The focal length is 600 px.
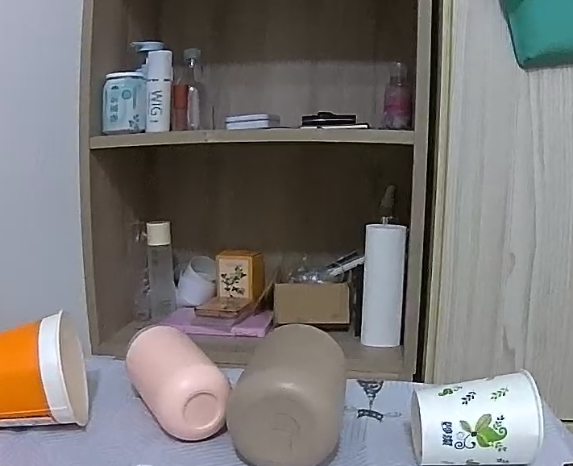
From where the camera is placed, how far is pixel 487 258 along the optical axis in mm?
712

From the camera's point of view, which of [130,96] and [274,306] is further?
[274,306]

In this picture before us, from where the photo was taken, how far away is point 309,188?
3.551ft

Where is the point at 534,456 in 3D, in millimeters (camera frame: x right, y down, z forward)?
(167, 148, 359)

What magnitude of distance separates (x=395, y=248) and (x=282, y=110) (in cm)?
36.6

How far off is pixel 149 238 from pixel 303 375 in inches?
27.02

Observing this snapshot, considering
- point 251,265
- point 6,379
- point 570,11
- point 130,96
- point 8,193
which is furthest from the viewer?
point 8,193

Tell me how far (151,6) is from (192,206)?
1.268ft

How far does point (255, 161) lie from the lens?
1089 millimetres

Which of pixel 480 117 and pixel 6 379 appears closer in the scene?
pixel 6 379

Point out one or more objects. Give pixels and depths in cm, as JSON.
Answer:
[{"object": "taupe", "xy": [288, 399], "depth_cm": 36.3}]

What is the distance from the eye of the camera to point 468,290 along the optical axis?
2.370 ft

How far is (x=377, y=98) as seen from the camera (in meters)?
1.041

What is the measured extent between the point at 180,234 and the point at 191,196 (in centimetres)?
7.4

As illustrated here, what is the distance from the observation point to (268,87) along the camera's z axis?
1.071 meters

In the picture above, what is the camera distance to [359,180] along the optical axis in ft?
3.490

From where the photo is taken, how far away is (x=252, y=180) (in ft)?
3.594

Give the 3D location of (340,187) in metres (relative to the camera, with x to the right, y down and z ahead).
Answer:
(0.095, -0.082, 1.071)
